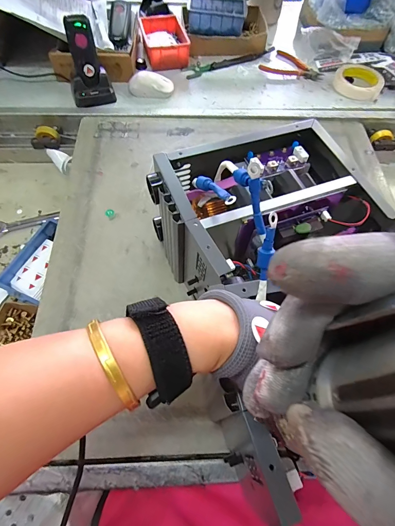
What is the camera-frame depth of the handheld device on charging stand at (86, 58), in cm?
59.7
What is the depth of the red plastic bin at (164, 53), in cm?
73.3
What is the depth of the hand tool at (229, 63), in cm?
73.0
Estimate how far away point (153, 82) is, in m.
0.637
